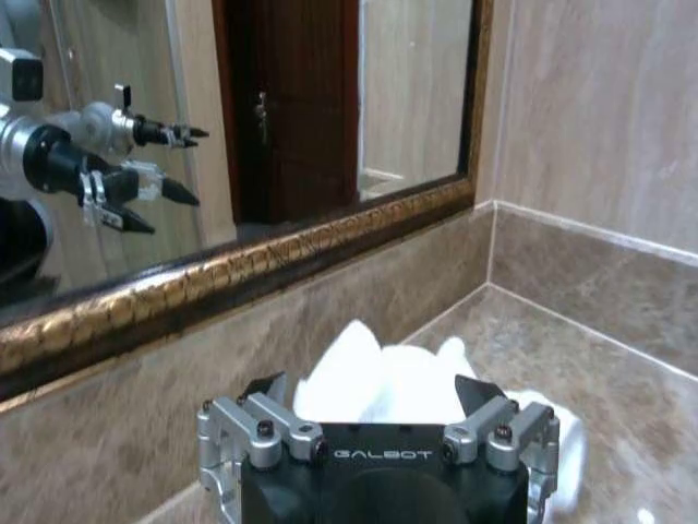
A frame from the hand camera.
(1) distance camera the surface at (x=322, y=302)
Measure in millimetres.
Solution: 387 mm.
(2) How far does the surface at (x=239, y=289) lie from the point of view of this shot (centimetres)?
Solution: 31.3 cm.
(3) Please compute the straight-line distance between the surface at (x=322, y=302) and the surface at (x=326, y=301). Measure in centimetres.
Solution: 0.6 cm.
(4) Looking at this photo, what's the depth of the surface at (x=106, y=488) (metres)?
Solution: 0.273 m.
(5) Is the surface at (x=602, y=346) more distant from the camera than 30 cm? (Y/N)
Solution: Y.
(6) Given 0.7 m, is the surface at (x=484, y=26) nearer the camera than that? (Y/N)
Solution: Y.
